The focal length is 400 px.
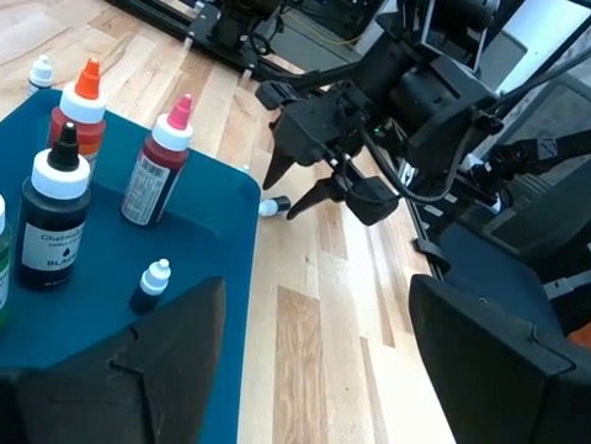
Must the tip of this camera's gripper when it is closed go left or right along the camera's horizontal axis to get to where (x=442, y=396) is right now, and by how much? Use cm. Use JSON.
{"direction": "right", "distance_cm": 2.5}

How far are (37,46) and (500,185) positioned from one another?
0.879m

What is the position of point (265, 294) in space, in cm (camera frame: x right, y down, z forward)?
(-2.8, 6.5, 36.1)

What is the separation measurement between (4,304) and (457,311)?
9.57 inches

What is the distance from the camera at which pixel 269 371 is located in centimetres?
30.6

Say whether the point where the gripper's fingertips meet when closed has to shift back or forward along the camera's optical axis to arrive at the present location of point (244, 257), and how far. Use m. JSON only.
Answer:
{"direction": "forward", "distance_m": 0.188}

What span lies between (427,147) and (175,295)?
0.741 ft

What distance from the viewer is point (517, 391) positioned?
0.064m

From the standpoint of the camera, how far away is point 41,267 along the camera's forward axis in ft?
0.781

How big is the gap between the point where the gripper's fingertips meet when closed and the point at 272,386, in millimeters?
218

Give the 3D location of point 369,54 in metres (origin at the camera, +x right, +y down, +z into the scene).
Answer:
(0.066, -0.147, 0.354)

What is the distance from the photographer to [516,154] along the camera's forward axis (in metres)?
0.842

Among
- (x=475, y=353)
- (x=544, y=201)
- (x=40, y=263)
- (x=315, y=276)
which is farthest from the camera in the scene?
(x=544, y=201)

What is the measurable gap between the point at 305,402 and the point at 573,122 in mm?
1661

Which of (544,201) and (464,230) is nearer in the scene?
(464,230)

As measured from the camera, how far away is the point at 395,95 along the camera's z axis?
327mm

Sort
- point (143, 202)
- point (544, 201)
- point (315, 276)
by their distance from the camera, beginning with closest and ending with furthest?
1. point (143, 202)
2. point (315, 276)
3. point (544, 201)

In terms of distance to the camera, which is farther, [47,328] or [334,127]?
[334,127]

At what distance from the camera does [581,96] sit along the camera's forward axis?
1470mm

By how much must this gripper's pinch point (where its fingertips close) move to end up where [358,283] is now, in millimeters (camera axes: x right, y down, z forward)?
(63, 47, 334)

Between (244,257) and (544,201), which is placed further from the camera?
(544,201)

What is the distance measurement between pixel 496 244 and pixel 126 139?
1694 millimetres

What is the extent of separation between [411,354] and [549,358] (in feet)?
1.219

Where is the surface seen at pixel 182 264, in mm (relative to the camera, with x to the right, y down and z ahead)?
(-95, 36, 334)

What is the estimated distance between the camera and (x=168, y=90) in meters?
0.522

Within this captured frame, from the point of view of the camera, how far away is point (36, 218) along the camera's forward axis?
0.213 metres

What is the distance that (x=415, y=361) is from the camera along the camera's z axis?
1.319 ft
